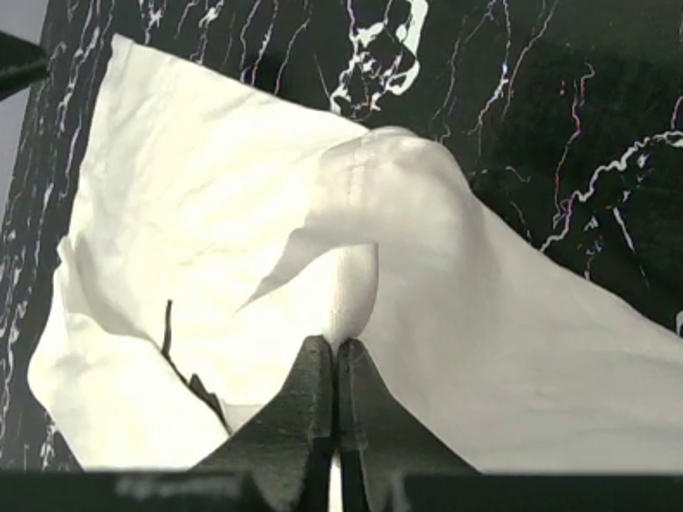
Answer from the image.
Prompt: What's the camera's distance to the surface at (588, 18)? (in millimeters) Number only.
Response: 268

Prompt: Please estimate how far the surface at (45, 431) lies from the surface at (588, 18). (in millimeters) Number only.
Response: 583

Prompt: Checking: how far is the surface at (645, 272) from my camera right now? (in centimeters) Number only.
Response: 24.4

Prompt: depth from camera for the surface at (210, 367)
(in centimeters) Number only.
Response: 43.2

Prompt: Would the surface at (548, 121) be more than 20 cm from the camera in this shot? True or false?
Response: true

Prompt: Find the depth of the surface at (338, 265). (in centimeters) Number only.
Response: 14.8

